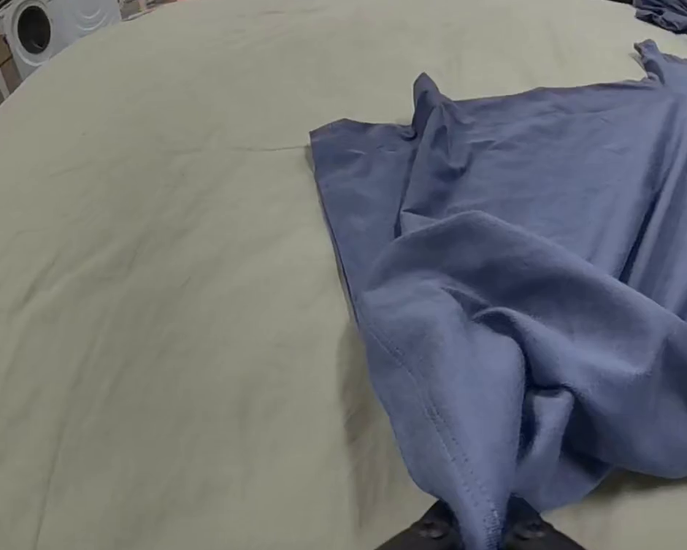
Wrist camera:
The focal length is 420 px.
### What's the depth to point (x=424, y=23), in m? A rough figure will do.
About 0.52 m

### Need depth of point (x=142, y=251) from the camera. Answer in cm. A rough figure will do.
About 27 cm

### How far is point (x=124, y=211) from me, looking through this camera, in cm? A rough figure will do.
About 31 cm

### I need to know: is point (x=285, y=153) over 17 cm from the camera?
Yep

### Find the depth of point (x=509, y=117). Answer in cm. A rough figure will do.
About 32 cm

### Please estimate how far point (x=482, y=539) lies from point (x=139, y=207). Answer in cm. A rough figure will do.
About 32 cm

